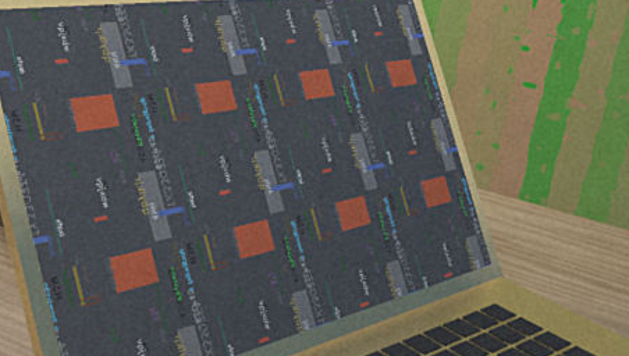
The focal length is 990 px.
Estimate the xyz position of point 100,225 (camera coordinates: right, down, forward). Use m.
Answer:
(-0.104, 0.024, 0.480)

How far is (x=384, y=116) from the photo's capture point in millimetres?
644

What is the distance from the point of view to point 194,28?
0.549m

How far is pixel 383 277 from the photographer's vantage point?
60.9 centimetres

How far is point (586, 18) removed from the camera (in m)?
0.960

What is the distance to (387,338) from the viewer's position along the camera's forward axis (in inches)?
22.90

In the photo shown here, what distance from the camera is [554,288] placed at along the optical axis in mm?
713

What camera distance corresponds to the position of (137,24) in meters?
0.522

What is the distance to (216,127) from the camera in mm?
545

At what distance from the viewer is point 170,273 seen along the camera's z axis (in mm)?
502
